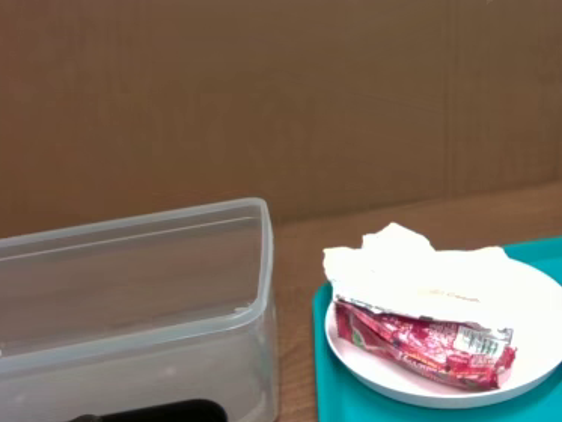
farther object (the red wrapper @ 446,351 | the plate @ 541,306) - The plate.
the red wrapper @ 446,351 length estimate - 12.2 centimeters.
distance from the red wrapper @ 446,351 to the plate @ 541,306 - 10.2 centimeters.
